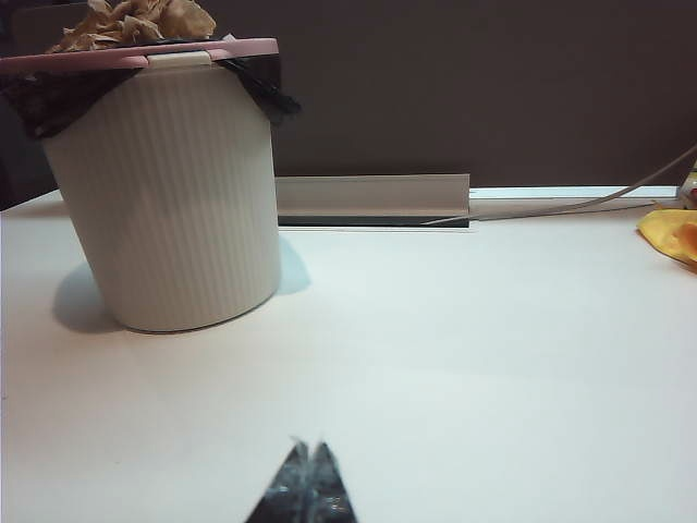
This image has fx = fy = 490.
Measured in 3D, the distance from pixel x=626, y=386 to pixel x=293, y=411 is 250 mm.
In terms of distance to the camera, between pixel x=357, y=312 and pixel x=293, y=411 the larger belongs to pixel x=357, y=312.
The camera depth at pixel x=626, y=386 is 371 mm.
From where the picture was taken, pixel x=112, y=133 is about 390 mm away.
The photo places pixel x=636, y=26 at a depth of 667 mm.
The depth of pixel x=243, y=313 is 516 mm.
